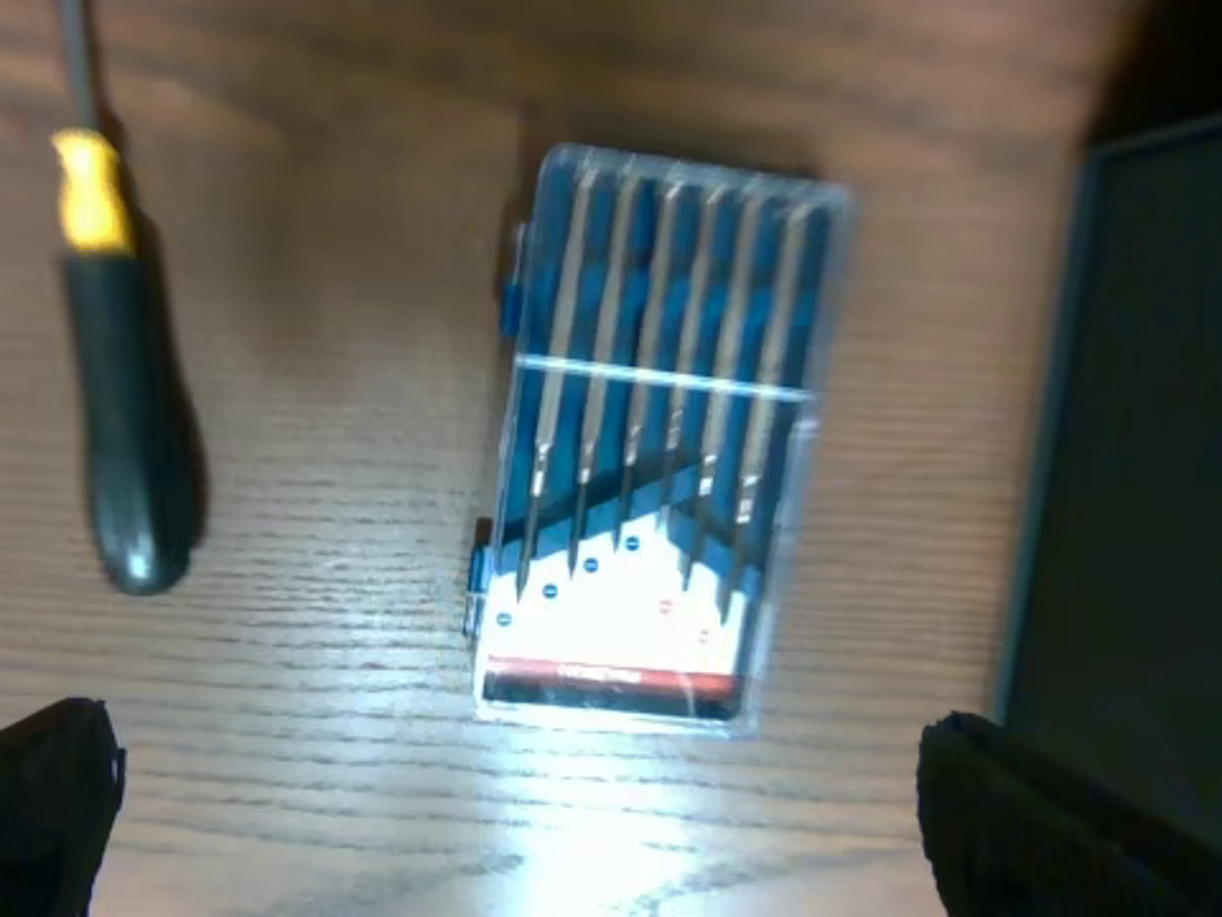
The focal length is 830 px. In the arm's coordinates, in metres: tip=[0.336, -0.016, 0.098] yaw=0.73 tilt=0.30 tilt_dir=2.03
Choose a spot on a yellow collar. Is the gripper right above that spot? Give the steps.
Yellow collar: pixel (95, 199)
Going straight down, the gripper lands at: (483, 520)
Gap right in the picture ≈ -0.083 m
Gap up in the picture ≈ 0.074 m
Picture right, in the arm's axes = (cos(yaw), sin(yaw)) = (cos(0.73), sin(0.73)) = (0.745, 0.667)
Picture up, in the arm's axes = (-sin(yaw), cos(yaw)) = (-0.667, 0.745)
Move = gap right × picture right + gap up × picture up = -0.083 × (0.745, 0.667) + 0.074 × (-0.667, 0.745) = (-0.111, 0.000) m
Goal = tip + move = (0.336, -0.016) + (-0.111, 0.000) = (0.225, -0.016) m
Length of the move = √((-0.111)² + 0.000²) = 0.111 m
Lined up (within 0.02 m)? 0.111 ≥ 0.02, so no
